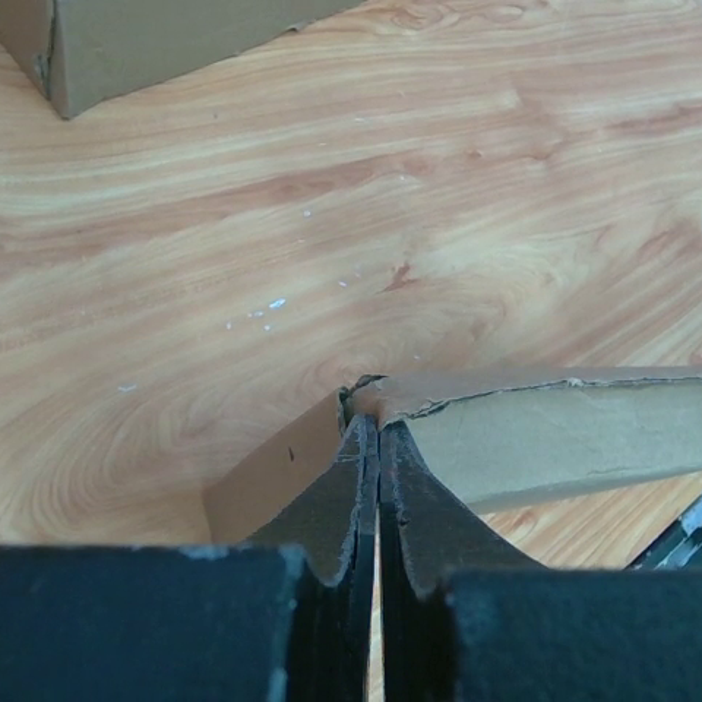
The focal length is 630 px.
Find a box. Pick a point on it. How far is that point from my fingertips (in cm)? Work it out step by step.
Where the fingertips would meet: pixel (378, 431), depth ≈ 14.9 cm
Box: pixel (530, 438), depth ≈ 18.0 cm
Forward = object depth - fingertip depth = 18.0 - 14.9 = 3.1 cm
Right of the fingertips ≈ 4.3 cm
Down from the fingertips ≈ 0.6 cm
Total distance = sqrt(forward^2 + right^2 + down^2) = sqrt(3.1^2 + 4.3^2 + 0.6^2) = 5.3 cm
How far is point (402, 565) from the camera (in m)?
0.07
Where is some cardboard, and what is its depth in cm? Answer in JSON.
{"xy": [95, 50], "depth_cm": 25.3}
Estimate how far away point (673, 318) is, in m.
0.45
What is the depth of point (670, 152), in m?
0.51
